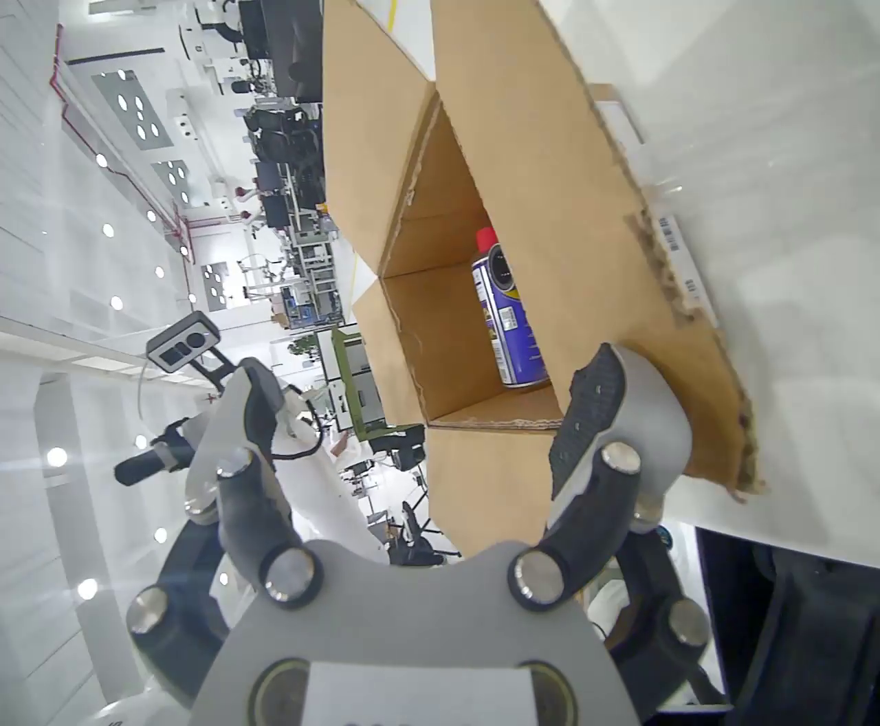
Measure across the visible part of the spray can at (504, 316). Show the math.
Physical size ≈ 19.4 cm
Opposite edges: (477, 234), (527, 386)
Size in the image = √((527 - 477)² + (386 - 234)²) = 160 px
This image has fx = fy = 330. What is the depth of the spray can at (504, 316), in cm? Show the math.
Depth = focal length × physical size / size in the image = 330 × 19.4 / 160 = 40.0 cm
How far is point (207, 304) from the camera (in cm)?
658.2
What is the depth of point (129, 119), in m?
4.887
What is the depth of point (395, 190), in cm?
31.1
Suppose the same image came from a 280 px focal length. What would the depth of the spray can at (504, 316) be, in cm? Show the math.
Depth = focal length × physical size / size in the image = 280 × 19.4 / 160 = 34.0 cm
